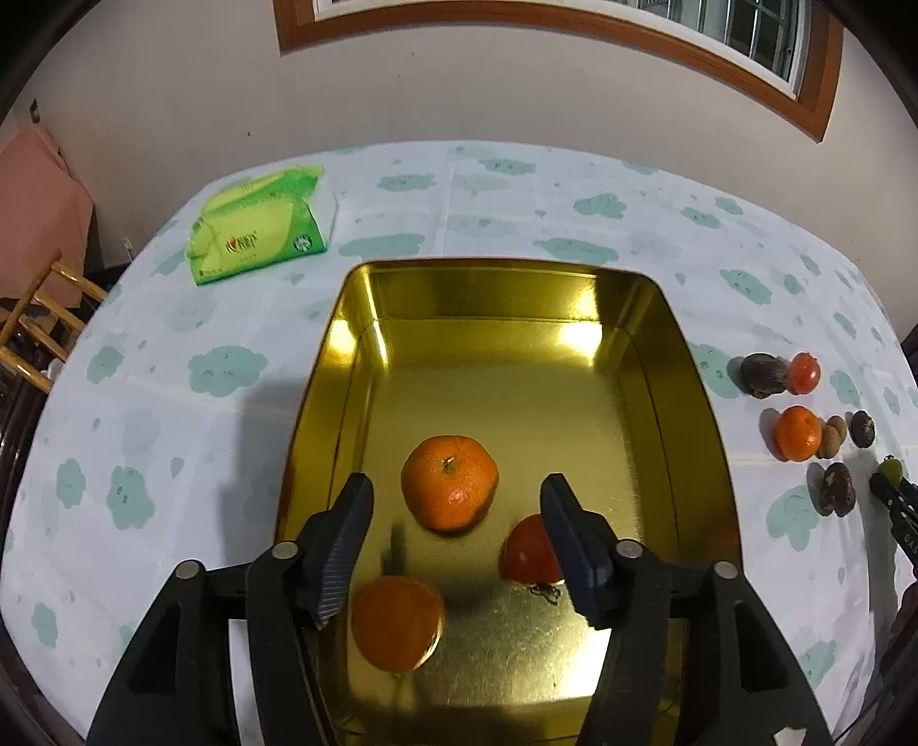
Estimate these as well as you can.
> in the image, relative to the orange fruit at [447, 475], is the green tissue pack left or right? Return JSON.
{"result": "left"}
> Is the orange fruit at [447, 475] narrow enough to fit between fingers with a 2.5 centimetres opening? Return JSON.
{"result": false}
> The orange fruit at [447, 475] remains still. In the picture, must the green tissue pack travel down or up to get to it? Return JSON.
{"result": "down"}
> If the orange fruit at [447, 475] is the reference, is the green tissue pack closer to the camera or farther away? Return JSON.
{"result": "farther"}
